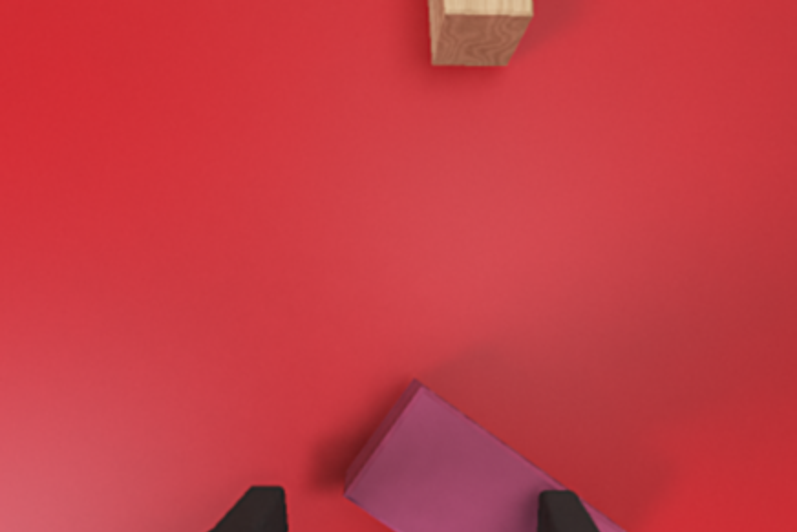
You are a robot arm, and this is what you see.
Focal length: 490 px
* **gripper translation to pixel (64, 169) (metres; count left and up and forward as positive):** (0.10, 0.09, 0.03)
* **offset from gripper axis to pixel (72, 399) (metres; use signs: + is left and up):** (0.09, 0.03)
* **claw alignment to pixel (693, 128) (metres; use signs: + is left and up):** (-0.09, 0.10)
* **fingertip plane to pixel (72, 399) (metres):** 0.01
